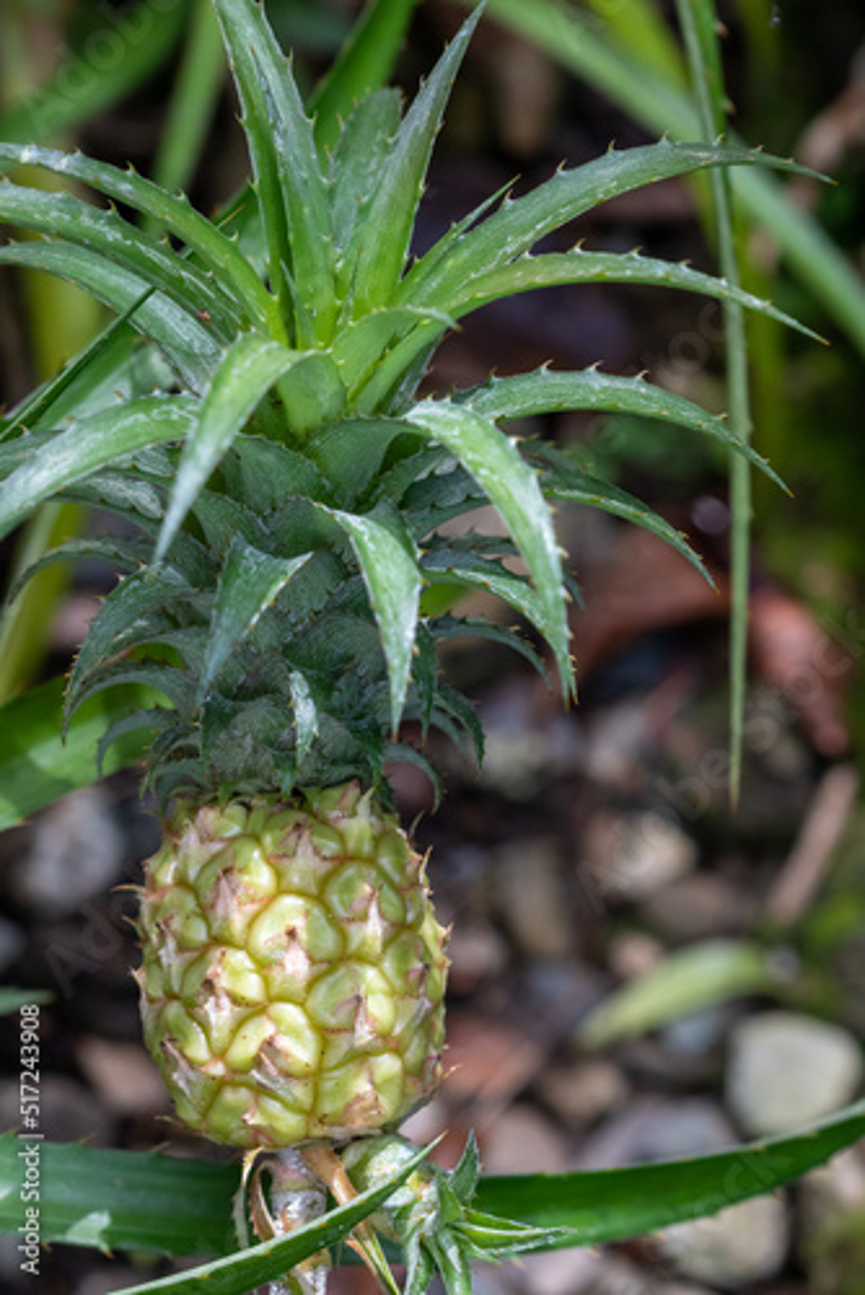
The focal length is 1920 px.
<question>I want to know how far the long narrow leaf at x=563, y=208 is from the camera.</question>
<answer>~51.2 cm</answer>
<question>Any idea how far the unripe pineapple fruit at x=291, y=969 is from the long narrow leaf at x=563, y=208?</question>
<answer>~21.9 cm</answer>
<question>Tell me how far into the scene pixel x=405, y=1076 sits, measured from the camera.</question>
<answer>~54.1 cm</answer>
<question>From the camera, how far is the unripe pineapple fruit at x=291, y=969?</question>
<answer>~52.6 cm</answer>
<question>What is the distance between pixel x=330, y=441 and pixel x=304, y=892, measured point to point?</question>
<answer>~12.5 cm</answer>
